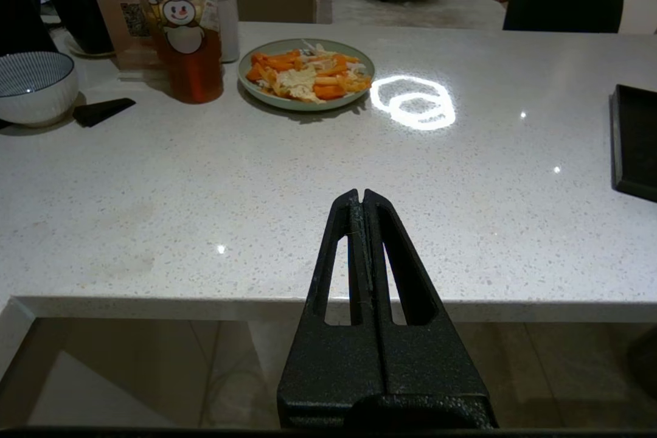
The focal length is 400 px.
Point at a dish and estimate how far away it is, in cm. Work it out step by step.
Location: (281, 47)
Endpoints: (238, 74), (373, 74)
Apparent size = 373 - 238 = 135 px
Actual size: about 20.0 cm
Depth = focal length * actual size / apparent size = 400 * 20.0 / 135 = 59.3 cm
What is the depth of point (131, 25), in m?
0.538
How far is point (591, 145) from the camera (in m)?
0.507
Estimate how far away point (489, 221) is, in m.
0.405
